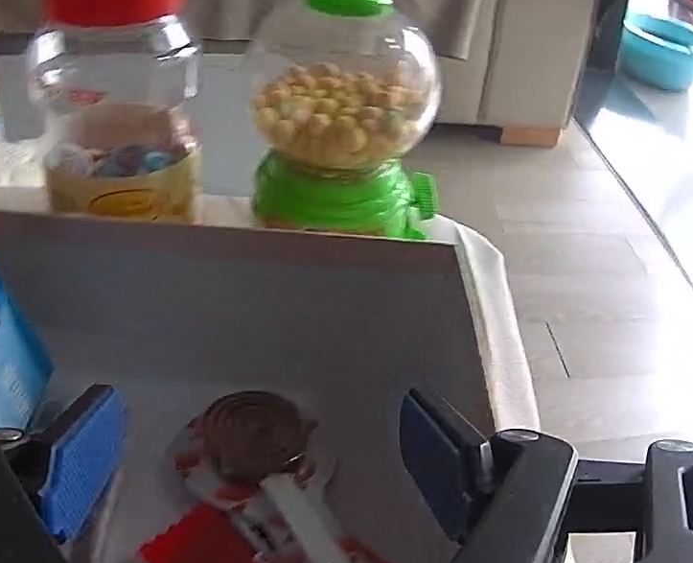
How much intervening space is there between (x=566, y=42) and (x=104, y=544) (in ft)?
4.887

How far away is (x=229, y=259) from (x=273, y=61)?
0.094 meters

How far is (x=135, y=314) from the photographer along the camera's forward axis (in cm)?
28.0

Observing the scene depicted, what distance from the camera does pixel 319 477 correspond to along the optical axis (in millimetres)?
261

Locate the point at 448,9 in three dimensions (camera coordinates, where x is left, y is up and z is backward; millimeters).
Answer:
(-216, 546, -1360)

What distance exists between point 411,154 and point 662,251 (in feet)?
1.915

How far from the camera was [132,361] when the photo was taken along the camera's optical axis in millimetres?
291

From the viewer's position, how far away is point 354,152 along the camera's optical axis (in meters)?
0.304

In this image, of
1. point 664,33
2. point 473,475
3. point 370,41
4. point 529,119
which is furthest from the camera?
point 664,33

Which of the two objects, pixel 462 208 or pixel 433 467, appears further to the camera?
pixel 462 208

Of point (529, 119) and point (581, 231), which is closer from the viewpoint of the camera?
point (581, 231)

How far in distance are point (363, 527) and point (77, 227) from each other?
0.156 metres

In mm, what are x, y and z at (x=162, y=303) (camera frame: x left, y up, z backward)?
(73, -9, -278)

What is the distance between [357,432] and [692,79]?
2.265 m

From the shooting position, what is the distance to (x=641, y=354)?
1.128 metres

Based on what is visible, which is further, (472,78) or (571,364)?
(472,78)

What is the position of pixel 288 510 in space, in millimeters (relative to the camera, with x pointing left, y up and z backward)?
(19, -80, -239)

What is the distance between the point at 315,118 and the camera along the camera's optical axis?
0.979 ft

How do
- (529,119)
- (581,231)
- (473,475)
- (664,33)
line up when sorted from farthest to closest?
(664,33) → (529,119) → (581,231) → (473,475)

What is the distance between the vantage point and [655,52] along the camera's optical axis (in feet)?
6.641

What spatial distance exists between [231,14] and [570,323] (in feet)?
2.814

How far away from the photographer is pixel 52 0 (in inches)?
10.74

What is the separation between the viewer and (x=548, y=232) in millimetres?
1373
